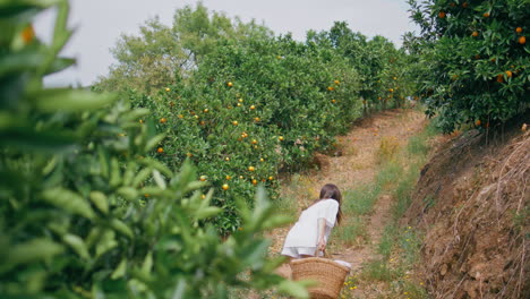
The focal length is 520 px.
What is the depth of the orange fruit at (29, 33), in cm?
118.6
